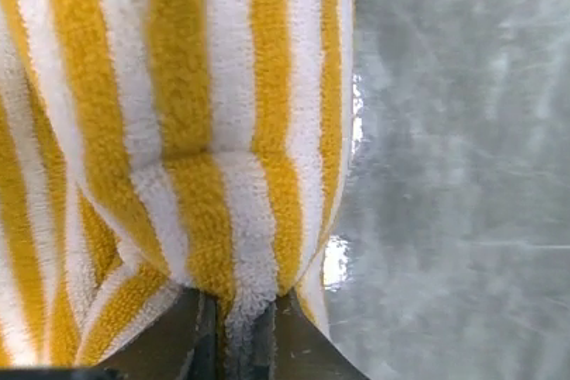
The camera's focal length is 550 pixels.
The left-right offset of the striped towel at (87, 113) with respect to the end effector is 0.032 m left.
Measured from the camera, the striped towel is 0.113 m away.
